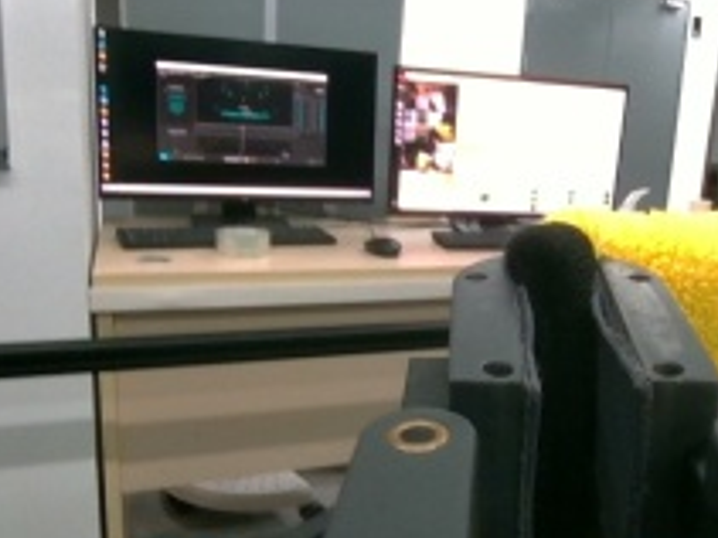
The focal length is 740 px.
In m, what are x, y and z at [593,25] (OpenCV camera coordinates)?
(1.653, -1.717, 5.027)

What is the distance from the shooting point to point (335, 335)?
1.103 metres

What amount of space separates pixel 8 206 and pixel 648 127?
16.345 feet

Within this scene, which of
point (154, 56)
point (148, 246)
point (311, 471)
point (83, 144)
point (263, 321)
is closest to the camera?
point (83, 144)

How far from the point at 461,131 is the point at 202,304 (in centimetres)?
79.9

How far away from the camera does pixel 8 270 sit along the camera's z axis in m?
1.250

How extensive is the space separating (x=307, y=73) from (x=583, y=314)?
170.7 centimetres

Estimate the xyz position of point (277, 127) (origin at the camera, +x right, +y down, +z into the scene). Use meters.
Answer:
(-0.177, -0.321, 1.735)

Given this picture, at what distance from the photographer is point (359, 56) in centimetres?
175.6

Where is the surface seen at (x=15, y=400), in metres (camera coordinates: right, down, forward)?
(-0.551, 0.215, 1.300)

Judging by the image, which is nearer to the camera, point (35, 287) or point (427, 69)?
point (35, 287)

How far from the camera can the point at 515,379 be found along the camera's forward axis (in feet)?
0.250

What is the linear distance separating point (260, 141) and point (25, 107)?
1.949 ft

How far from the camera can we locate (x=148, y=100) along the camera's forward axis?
1.653 m

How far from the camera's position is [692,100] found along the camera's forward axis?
546.8cm

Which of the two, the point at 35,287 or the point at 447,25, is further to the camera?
the point at 447,25

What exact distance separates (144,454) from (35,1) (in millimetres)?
777

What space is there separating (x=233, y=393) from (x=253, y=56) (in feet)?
2.455

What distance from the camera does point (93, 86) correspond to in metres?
1.615

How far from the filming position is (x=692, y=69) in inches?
213.11

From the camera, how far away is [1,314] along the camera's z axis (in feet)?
4.134

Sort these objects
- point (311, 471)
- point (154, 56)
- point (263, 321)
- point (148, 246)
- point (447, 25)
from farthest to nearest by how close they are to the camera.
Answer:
point (447, 25) > point (311, 471) > point (154, 56) > point (148, 246) > point (263, 321)

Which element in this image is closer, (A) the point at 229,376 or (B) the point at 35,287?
(B) the point at 35,287
